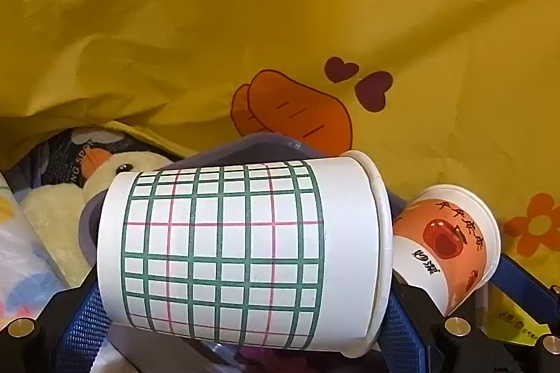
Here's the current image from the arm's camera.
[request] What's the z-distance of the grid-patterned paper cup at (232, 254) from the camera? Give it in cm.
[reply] 8.9cm
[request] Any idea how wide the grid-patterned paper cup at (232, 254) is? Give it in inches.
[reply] 2.0in
